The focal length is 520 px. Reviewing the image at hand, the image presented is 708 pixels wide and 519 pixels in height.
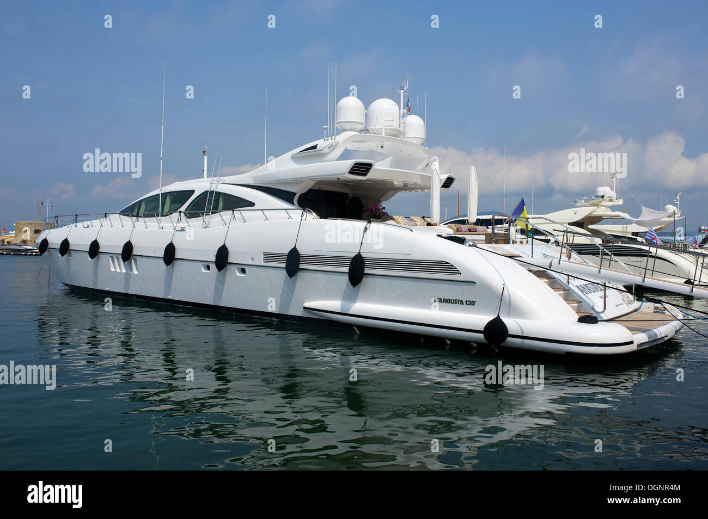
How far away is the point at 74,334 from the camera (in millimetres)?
9711

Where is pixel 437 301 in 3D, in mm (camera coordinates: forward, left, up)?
(8406, -1344, -679)

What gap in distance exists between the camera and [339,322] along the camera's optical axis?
9.80m

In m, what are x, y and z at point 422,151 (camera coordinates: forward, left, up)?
(12.91, -1.70, 2.67)

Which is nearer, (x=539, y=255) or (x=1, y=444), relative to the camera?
(x=1, y=444)

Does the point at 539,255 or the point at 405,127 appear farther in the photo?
the point at 405,127

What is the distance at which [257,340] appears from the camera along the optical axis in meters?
9.15

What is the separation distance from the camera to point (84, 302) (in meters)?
14.1

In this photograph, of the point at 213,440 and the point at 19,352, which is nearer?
the point at 213,440

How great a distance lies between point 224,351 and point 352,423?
3.70m

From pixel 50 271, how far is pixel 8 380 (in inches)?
460

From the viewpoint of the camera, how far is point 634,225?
115 feet

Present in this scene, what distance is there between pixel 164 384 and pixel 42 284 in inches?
663

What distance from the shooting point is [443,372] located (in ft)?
23.1

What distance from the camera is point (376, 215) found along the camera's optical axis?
11.9m

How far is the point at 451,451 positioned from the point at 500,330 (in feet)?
10.6

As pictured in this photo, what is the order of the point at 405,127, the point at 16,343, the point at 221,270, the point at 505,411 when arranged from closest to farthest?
the point at 505,411, the point at 16,343, the point at 221,270, the point at 405,127

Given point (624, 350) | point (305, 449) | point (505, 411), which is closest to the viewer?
point (305, 449)

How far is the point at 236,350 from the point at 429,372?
3.19 m

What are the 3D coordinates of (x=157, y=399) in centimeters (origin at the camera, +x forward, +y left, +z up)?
(591, 222, -159)

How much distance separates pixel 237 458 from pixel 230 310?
743cm

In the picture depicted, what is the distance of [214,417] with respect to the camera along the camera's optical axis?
5328 millimetres

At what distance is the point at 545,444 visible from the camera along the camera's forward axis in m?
4.68
